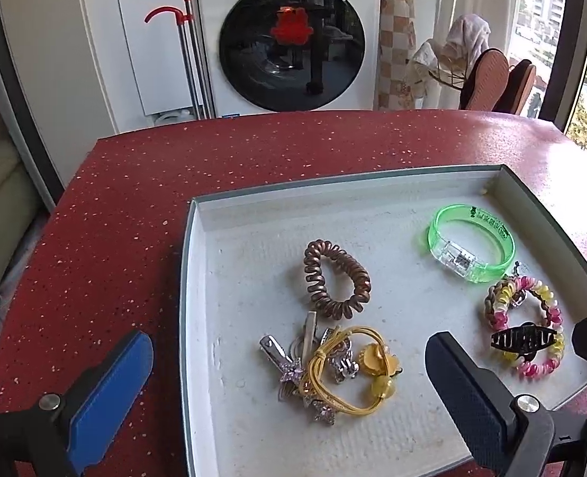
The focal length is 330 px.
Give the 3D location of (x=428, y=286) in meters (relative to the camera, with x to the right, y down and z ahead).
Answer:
(0.075, 0.027, 0.169)

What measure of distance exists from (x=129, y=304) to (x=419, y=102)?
1085 millimetres

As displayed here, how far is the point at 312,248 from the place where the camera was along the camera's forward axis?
16.7cm

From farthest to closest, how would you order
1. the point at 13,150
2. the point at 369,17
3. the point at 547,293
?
the point at 369,17
the point at 13,150
the point at 547,293

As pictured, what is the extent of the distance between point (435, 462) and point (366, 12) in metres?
1.138

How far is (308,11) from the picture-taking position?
0.847 m

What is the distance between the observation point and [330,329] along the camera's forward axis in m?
0.153

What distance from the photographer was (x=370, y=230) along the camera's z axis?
0.661ft

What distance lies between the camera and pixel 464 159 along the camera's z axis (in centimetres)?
27.2

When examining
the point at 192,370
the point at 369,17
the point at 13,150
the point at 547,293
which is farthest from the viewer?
the point at 369,17

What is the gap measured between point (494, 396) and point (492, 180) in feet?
0.701

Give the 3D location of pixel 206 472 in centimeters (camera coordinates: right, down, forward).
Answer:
(-3.3, 9.2, 10.1)

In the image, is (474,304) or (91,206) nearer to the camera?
(474,304)

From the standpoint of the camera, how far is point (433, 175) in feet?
0.712

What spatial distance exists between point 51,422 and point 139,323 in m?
0.116

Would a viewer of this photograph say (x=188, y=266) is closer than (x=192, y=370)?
No

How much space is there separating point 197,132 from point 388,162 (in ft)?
0.647

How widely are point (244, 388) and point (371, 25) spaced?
112.0 cm

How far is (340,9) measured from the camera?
2.786 feet

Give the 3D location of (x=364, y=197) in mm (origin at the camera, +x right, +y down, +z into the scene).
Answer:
(48, -28, 217)

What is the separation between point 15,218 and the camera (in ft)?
2.496

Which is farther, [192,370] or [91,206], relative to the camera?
[91,206]

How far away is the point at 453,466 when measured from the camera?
0.328 feet
